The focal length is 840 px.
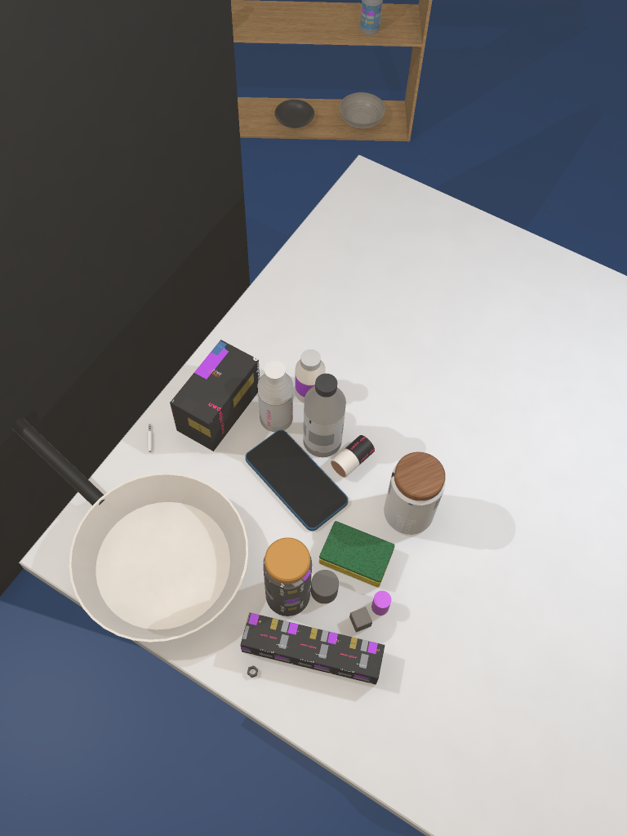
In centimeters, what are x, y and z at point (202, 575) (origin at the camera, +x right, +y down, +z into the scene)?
(-15.4, 21.9, 116.2)

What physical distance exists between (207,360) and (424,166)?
1441 millimetres

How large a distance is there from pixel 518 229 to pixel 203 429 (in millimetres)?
689

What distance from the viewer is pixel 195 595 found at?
1.148 m

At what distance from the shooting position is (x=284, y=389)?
1192mm

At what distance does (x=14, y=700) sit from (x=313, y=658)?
2.922ft

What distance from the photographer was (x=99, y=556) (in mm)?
1172

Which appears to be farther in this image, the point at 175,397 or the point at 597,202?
the point at 597,202

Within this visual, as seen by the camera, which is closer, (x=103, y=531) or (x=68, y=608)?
(x=103, y=531)

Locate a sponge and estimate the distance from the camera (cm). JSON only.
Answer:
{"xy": [356, 553], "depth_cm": 115.8}

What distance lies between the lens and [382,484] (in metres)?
1.241

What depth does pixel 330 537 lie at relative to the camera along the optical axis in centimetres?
116.8

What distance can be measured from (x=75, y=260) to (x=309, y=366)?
0.496 m

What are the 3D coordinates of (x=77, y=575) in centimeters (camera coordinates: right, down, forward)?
(-31.5, 21.2, 112.5)

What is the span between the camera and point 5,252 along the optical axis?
127.1 cm

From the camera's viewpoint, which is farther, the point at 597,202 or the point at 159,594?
the point at 597,202

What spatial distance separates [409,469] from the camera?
1109 millimetres

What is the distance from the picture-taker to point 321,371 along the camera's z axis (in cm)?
124.7
